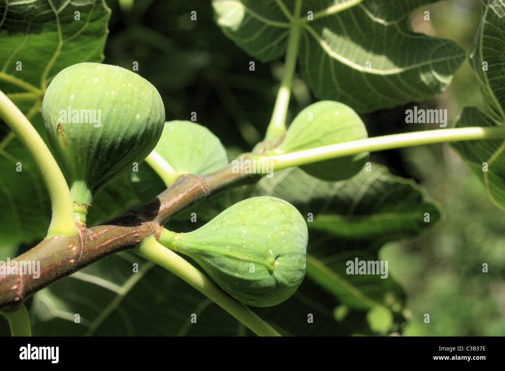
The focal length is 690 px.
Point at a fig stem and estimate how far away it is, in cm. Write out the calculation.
Position in the image: (202, 283)
Opposite edges: (142, 241), (279, 335)
Size in pixels = √((279 − 142)² + (335 − 241)²) = 166 px
Actual size ≈ 5.8 cm
Depth = focal length × actual size ÷ size in pixels = 690 × 5.8 ÷ 166 = 24.1 cm
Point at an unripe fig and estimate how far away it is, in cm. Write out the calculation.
Position in the image: (99, 124)
Opposite edges: (77, 211), (116, 67)
Size in pixels = √((116 − 77)² + (211 − 67)²) = 149 px
Actual size ≈ 5.0 cm
Depth = focal length × actual size ÷ size in pixels = 690 × 5.0 ÷ 149 = 23.2 cm
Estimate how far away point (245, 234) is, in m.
0.237
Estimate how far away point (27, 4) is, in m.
0.275
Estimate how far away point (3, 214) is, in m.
0.338
